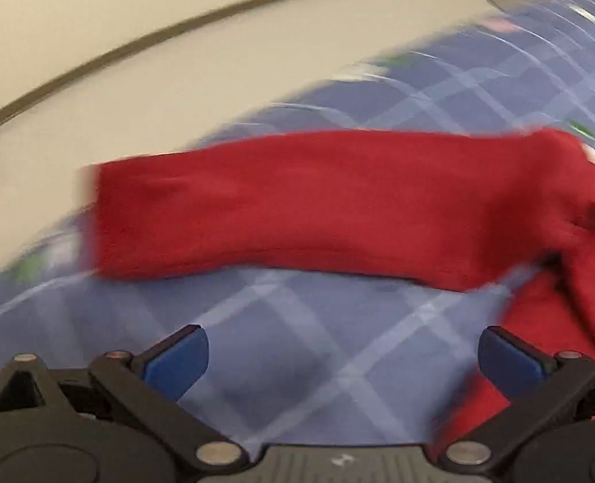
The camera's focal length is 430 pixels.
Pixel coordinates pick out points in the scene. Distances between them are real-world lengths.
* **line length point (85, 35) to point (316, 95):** 754 mm
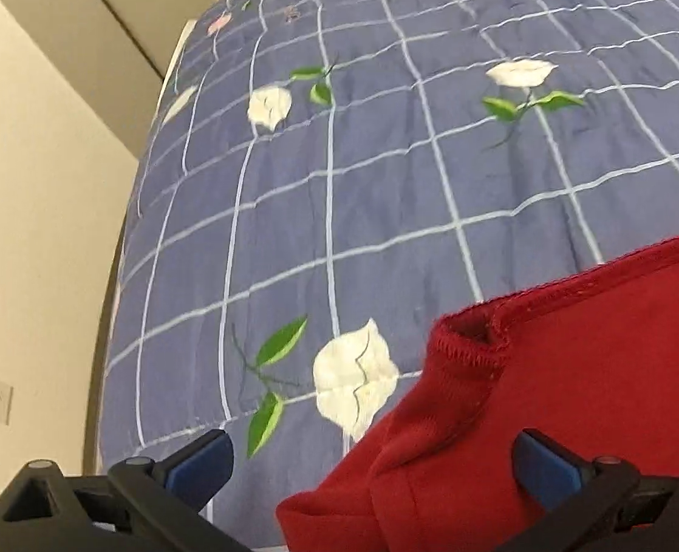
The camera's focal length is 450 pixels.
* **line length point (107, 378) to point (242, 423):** 140 mm
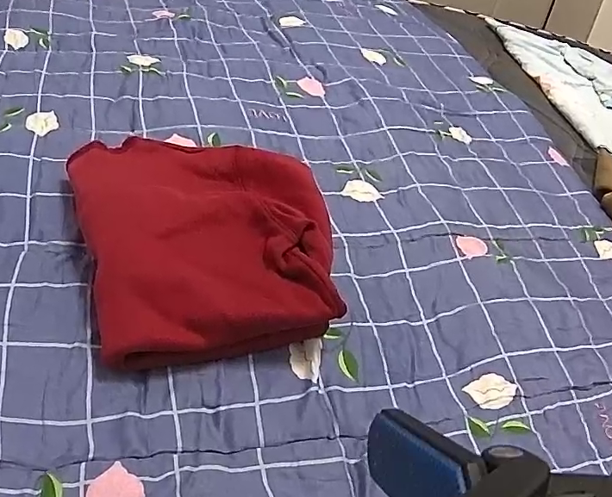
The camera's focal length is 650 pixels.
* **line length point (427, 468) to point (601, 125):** 1307 mm
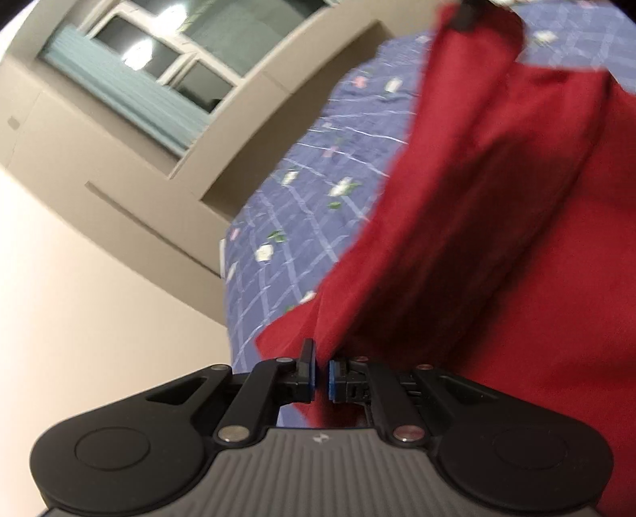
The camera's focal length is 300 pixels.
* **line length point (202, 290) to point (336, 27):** 1561 mm
